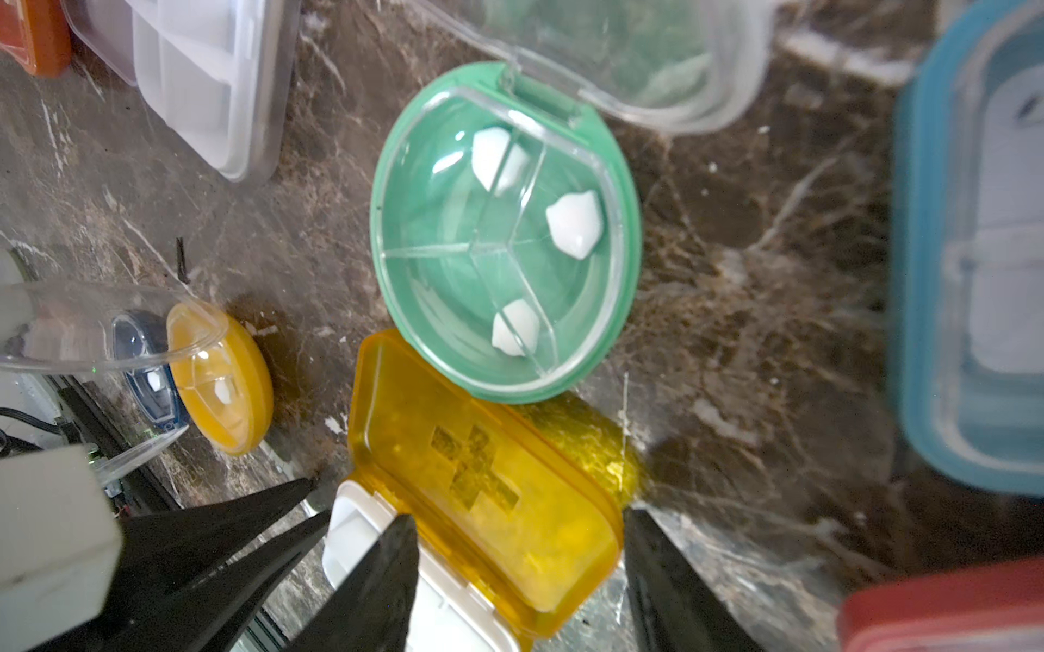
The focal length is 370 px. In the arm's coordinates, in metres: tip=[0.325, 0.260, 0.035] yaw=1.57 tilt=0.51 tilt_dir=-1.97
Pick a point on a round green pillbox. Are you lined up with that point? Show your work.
Round green pillbox: at (503, 237)
Where the gripper would land: (555, 479)
Gap right in the picture ≈ -0.016 m
Gap up in the picture ≈ 0.069 m
Picture right, in the arm's axes = (cos(yaw), sin(yaw)) = (cos(1.57), sin(1.57)) = (0.001, 1.000)
Picture up, in the arm's axes = (-sin(yaw), cos(yaw)) = (-1.000, 0.001)
Move = gap right · picture right + gap up · picture up = -0.016 · (0.001, 1.000) + 0.069 · (-1.000, 0.001) = (-0.069, -0.016) m
New position = tip + move = (0.325, 0.260) + (-0.069, -0.016) = (0.256, 0.244) m
Distance to move = √((-0.069)² + (-0.016)²) = 0.071 m
Lined up (within 0.02 m)? 0.071 ≥ 0.02, so no
